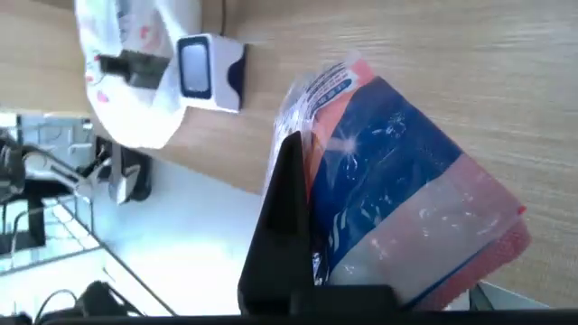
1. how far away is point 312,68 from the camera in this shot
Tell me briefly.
About 367 millimeters.
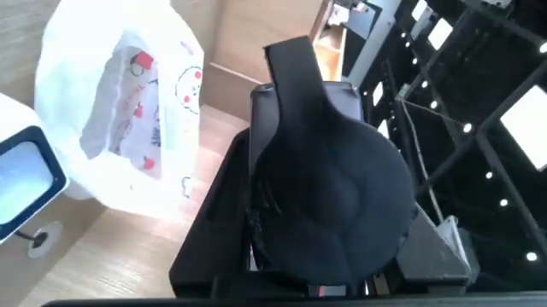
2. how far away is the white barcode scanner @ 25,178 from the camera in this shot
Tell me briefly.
About 248 millimeters.
